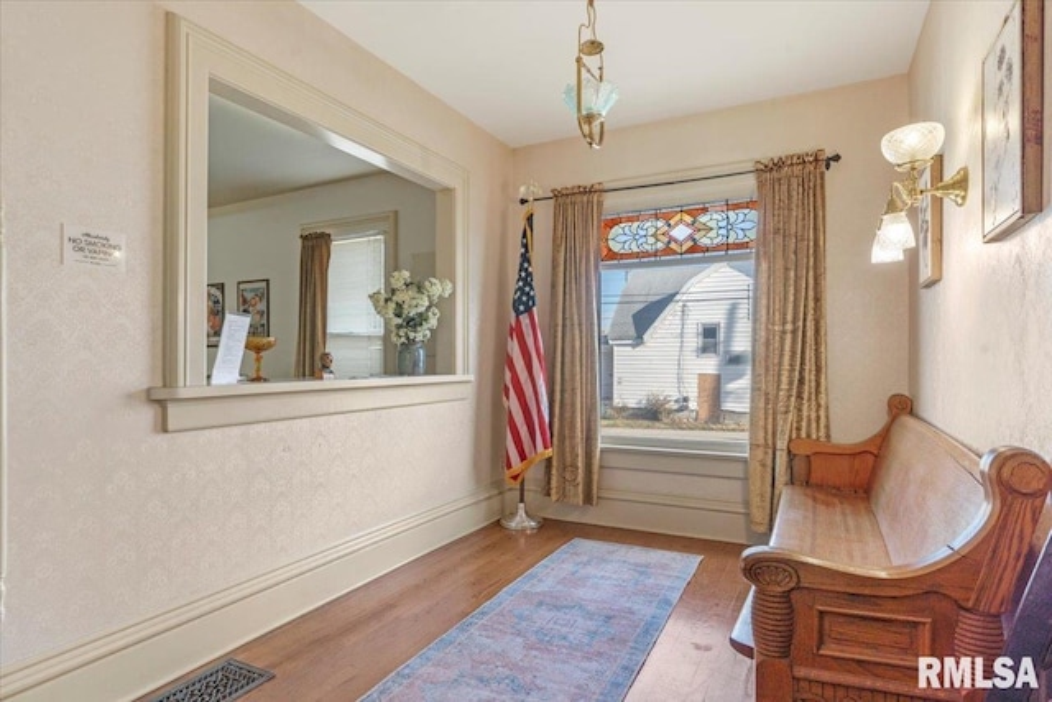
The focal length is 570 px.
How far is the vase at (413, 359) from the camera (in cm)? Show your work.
Endpoints: (411, 343), (411, 375)
True size ~ 19.6 cm
Apparent size = 375 - 343 = 32 px
Depth = focal length * true size / apparent size = 570 * 19.6 / 32 = 349.1 cm
